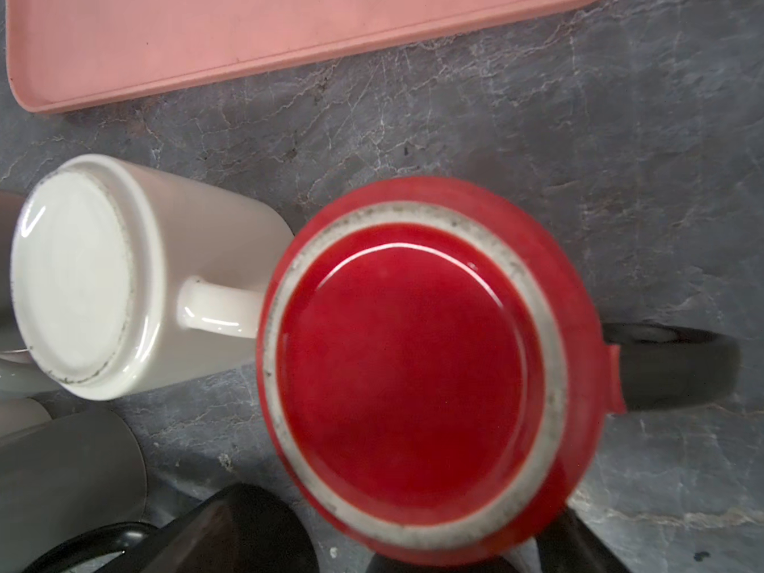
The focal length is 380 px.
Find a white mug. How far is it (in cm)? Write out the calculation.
Location: (146, 255)
Edge pixels: (83, 397), (157, 171)
Size in the image = √((157 - 83)² + (397 - 171)²) = 238 px
Actual size ≈ 8.3 cm
Depth = focal length · actual size / size in the image = 380 · 8.3 / 238 = 13.3 cm
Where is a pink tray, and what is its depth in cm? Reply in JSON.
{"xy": [104, 38], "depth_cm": 23.7}
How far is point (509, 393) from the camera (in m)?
0.075
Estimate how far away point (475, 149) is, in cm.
15.7
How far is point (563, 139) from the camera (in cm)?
14.5
